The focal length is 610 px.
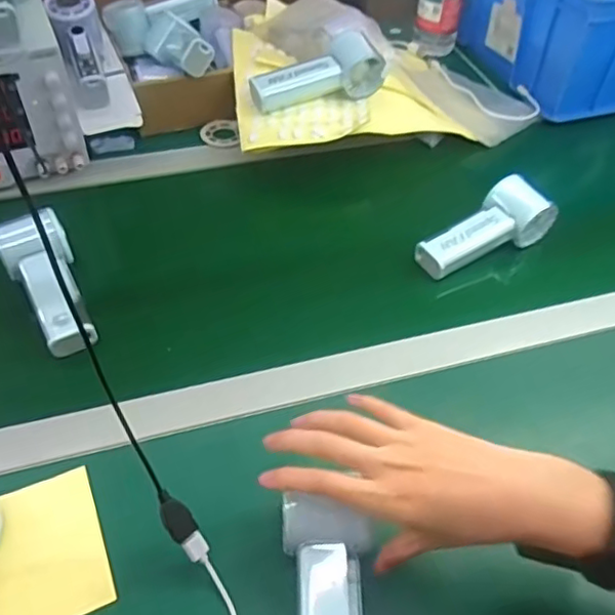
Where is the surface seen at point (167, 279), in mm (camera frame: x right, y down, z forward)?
(-197, -40, 864)

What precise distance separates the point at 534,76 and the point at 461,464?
2.193ft

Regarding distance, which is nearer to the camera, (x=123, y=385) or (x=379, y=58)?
(x=379, y=58)

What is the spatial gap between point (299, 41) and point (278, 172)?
175mm

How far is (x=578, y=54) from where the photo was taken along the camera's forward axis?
770mm

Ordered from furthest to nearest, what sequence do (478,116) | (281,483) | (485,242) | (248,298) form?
(248,298)
(478,116)
(485,242)
(281,483)

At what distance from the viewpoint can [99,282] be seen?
822 mm

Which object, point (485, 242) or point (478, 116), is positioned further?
point (478, 116)

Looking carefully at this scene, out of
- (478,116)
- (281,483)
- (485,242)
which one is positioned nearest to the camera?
(281,483)

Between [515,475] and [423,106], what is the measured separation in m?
0.553

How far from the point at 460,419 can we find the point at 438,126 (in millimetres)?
396

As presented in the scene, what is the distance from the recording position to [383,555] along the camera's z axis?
0.408 m

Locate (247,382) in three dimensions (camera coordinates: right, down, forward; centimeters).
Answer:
(-5.1, 6.4, 52.5)

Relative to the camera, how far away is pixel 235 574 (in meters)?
0.469

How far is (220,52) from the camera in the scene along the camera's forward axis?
823 mm

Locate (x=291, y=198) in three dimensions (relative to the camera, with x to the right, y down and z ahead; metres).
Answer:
(-0.022, -0.153, 0.862)

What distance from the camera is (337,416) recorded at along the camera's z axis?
0.402m

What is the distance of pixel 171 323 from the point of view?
88.5 centimetres

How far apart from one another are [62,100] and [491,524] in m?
0.571

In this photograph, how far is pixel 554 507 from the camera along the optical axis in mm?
342

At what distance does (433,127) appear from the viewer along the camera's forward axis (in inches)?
29.75

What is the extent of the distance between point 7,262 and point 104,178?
194 mm

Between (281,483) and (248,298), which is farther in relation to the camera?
(248,298)
